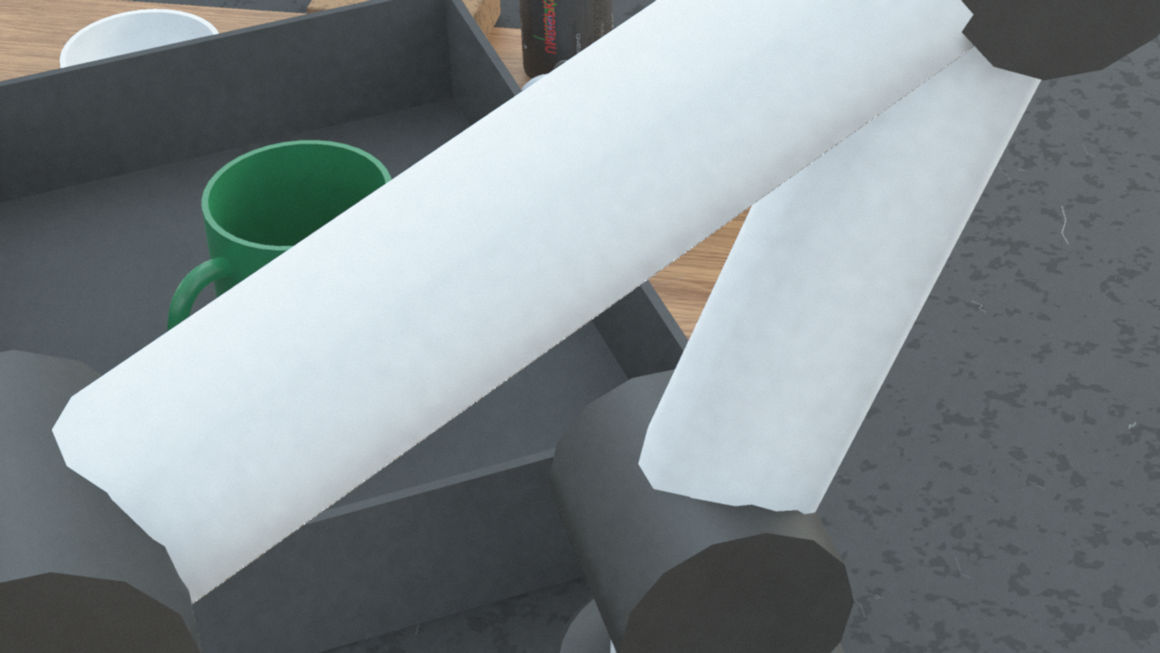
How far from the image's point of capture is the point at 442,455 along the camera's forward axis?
117.0 cm

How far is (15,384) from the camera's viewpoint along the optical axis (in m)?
0.731

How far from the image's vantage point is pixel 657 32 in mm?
770

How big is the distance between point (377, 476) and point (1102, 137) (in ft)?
1.545

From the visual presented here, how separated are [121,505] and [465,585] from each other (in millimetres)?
391

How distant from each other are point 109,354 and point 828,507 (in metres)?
0.373

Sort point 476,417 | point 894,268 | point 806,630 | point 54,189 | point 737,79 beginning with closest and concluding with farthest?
1. point 737,79
2. point 894,268
3. point 806,630
4. point 476,417
5. point 54,189

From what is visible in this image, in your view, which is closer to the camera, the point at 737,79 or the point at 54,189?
the point at 737,79

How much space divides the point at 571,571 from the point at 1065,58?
0.385 meters

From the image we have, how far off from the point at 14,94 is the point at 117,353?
170mm

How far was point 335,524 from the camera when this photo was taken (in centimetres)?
103.5

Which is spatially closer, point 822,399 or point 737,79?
point 737,79

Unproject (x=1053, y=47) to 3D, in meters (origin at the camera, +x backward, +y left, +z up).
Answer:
(-0.811, -0.156, 0.092)

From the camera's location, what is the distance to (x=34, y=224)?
133.1 centimetres

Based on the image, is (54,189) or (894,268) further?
(54,189)

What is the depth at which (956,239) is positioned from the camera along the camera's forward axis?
2.909 ft

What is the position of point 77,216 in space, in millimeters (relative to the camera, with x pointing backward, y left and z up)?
(-1336, 273, 60)

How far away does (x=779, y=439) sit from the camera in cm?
90.5

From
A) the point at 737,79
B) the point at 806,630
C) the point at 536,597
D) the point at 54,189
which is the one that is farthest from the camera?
the point at 54,189

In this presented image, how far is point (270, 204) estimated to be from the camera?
4.020 feet

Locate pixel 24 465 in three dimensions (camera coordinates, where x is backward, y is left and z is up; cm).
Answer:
(-70.2, 15.8, -4.0)

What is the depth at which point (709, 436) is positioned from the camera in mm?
914

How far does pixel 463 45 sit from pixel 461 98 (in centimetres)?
4.3
